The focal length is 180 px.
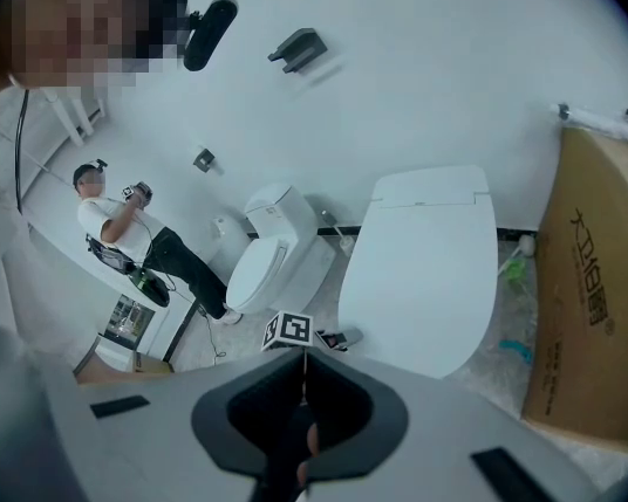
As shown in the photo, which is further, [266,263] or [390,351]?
[266,263]

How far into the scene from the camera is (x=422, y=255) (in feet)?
1.41

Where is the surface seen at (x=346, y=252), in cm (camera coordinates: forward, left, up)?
(120.4, -22.2, -0.7)

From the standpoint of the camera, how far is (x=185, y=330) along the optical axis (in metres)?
2.06

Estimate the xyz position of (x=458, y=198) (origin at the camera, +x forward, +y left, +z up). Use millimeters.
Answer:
(446, -437, 164)

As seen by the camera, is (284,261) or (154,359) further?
(154,359)

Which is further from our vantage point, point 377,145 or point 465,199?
point 377,145

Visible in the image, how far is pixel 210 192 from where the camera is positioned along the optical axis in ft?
5.78

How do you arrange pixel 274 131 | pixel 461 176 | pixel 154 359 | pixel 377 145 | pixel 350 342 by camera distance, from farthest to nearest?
1. pixel 154 359
2. pixel 274 131
3. pixel 377 145
4. pixel 461 176
5. pixel 350 342

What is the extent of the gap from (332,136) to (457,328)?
849mm

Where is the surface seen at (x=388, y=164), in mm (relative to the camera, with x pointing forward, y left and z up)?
(740, -340, 397)

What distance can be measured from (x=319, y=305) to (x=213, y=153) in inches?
54.65

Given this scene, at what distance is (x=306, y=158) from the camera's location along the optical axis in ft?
3.02

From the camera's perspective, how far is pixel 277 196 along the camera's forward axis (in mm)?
892

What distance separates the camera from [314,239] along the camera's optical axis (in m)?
1.13

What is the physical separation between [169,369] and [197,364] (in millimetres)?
757

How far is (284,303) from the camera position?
1.04 metres

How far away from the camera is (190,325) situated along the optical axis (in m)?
2.06

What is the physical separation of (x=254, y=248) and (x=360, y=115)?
0.88 m

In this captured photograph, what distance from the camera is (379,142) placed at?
671mm

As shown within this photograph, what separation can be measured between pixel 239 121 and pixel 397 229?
3.317 feet

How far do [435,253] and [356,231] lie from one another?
868 millimetres

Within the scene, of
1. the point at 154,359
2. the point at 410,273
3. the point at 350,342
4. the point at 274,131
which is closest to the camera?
the point at 350,342
